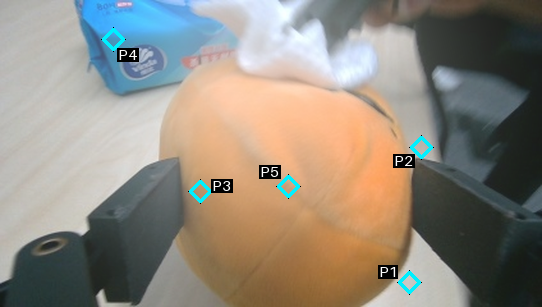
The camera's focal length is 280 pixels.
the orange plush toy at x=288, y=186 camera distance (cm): 6.9
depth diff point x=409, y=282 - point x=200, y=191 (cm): 8.2
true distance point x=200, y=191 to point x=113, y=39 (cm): 19.6
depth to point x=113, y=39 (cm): 21.3
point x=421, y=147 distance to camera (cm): 23.5
